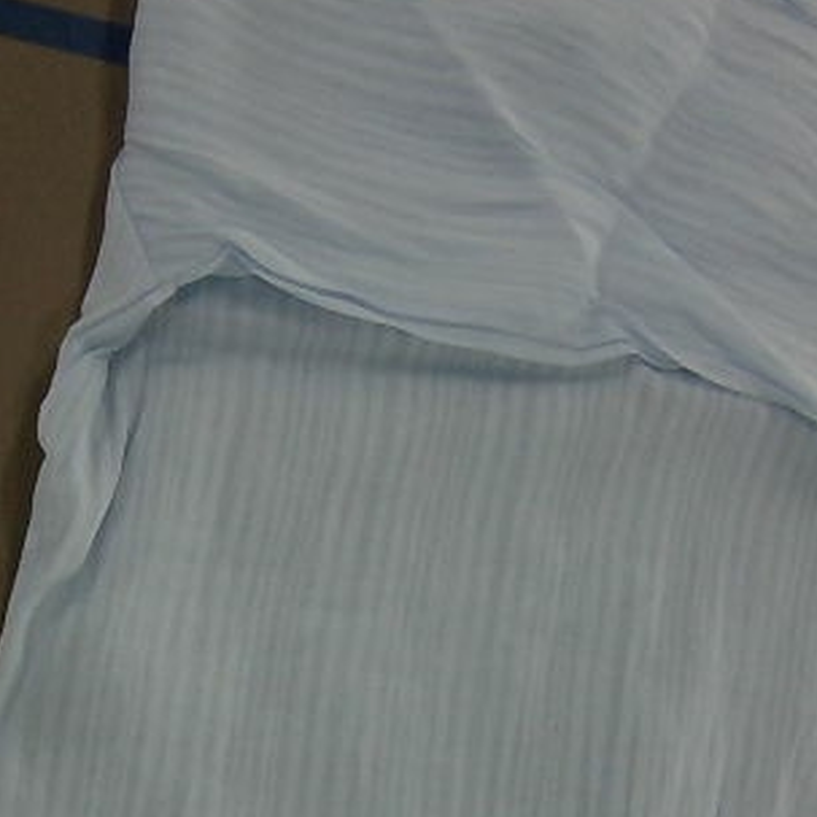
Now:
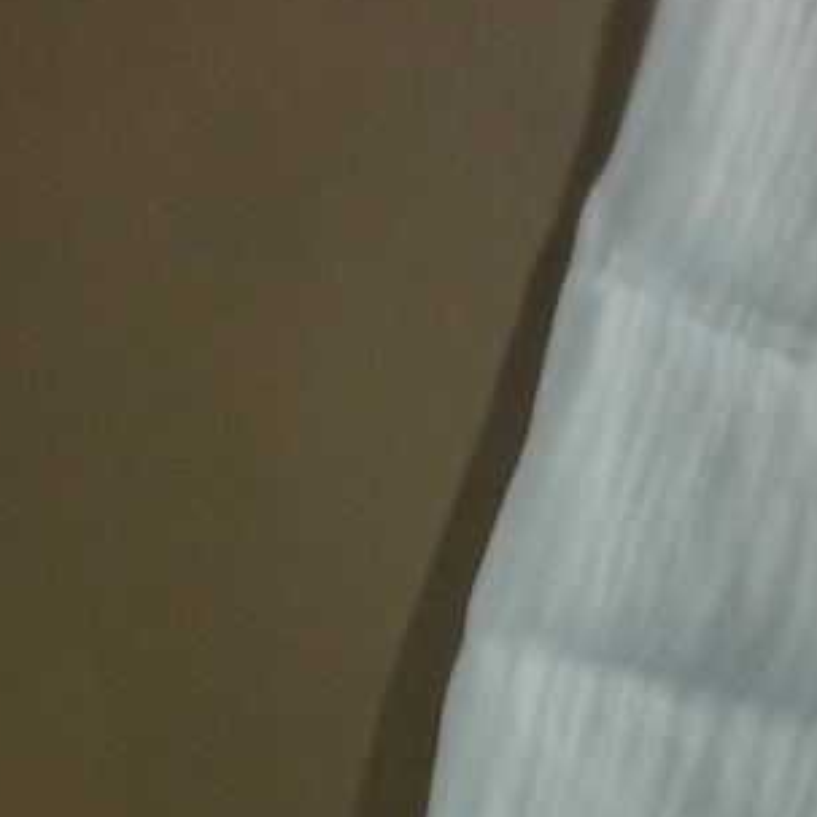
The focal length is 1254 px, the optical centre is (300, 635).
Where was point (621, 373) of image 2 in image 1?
out of view
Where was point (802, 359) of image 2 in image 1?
out of view
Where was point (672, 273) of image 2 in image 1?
out of view
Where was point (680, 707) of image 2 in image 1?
out of view
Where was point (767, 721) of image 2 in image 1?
out of view
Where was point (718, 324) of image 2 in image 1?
out of view
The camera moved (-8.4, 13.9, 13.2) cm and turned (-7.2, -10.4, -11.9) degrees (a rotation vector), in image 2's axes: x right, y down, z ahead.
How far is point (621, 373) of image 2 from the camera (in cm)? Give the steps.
Match in image 1: out of view, so can't triangulate
Depth ≈ 14.8 cm
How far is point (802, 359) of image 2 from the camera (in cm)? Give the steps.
Match in image 1: out of view, so can't triangulate
Depth ≈ 14.9 cm
